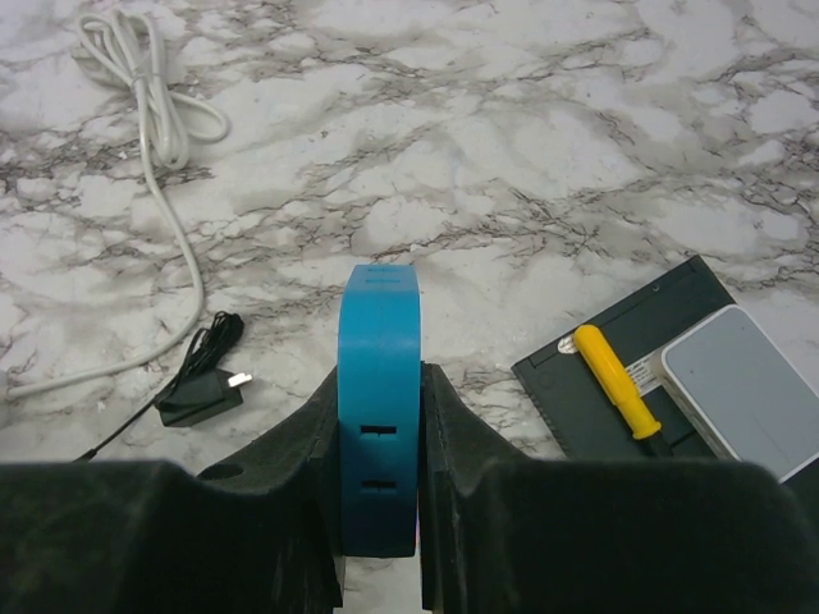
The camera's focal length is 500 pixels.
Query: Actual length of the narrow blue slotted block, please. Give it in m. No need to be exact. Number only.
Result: 0.07
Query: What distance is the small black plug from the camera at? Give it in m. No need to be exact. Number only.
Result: 0.36
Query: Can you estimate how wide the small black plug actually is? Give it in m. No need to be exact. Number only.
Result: 0.03
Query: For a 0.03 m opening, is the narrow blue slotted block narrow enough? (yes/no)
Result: yes
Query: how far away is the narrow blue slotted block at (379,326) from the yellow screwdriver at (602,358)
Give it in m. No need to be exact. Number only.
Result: 0.28
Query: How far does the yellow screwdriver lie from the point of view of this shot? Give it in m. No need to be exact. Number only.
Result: 0.34
